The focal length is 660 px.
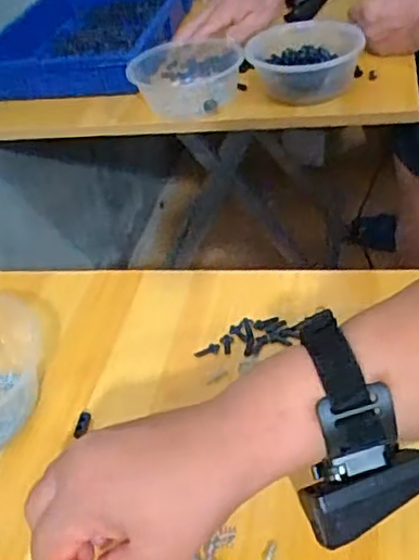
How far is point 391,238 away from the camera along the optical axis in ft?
4.606

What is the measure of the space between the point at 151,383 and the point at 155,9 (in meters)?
0.734

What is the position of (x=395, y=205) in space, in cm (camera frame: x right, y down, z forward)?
(39.2, -15.7, 136.6)

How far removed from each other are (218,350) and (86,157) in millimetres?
736

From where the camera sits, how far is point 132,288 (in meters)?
0.561

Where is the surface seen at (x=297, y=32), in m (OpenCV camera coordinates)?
(0.108, -0.303, 0.794)

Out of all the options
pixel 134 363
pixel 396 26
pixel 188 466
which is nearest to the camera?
pixel 188 466

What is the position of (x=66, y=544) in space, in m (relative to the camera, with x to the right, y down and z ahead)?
(-0.065, 0.121, 0.313)

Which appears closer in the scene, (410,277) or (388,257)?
(410,277)

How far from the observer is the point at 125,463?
0.306 m

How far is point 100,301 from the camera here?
0.557 m

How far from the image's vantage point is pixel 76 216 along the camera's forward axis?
1220 millimetres

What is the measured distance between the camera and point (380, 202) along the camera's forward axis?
135.0cm

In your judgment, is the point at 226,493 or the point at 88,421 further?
the point at 88,421

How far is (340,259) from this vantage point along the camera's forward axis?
1427 mm

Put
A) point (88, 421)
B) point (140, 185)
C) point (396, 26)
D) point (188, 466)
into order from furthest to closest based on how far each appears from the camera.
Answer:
point (140, 185) → point (396, 26) → point (88, 421) → point (188, 466)

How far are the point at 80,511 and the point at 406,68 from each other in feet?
2.193

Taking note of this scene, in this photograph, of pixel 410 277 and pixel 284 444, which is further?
pixel 410 277

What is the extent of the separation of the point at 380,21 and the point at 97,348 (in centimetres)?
52.0

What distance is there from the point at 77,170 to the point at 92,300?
62.8 centimetres

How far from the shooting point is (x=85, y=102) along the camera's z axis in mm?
829

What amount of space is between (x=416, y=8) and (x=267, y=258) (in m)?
0.738

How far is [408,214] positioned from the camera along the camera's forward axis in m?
1.376
